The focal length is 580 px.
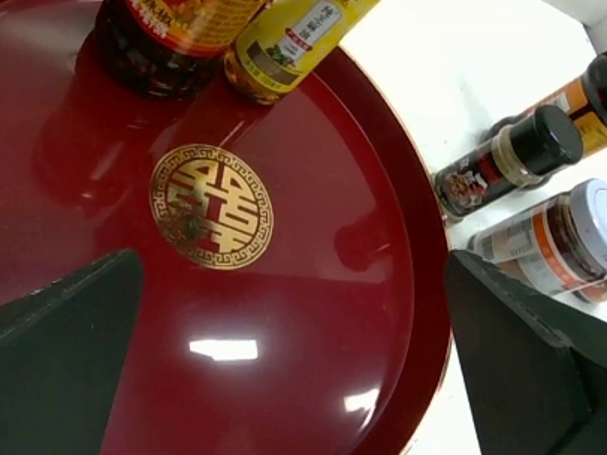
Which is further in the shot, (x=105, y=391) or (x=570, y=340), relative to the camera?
(x=105, y=391)

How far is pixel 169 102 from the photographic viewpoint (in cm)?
30.7

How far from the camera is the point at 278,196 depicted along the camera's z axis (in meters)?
0.327

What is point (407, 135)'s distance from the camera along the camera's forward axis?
0.381m

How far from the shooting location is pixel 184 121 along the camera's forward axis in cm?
30.8

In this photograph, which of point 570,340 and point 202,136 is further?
point 202,136

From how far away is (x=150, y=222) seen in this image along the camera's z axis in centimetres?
27.3

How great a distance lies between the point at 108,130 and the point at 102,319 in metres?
0.174

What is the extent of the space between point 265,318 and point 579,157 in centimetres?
20.7

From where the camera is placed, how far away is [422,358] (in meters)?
0.326

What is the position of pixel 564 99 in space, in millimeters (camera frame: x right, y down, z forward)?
(195, -96, 428)

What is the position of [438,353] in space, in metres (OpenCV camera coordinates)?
(0.074, 0.069, 0.323)

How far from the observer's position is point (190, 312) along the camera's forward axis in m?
0.267

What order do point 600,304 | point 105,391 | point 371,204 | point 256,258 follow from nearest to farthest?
point 105,391, point 256,258, point 371,204, point 600,304

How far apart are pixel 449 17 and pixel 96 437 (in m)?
0.524

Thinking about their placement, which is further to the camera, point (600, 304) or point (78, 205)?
point (600, 304)

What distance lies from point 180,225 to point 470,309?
7.16 inches

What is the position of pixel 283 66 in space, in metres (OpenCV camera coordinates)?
(-0.011, -0.087, 0.312)

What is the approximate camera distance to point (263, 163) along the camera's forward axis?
32.9 cm

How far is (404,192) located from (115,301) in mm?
274

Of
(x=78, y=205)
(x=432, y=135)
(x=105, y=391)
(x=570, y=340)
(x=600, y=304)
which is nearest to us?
(x=570, y=340)

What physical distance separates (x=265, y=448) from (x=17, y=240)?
0.453ft

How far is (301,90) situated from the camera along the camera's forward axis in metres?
0.373
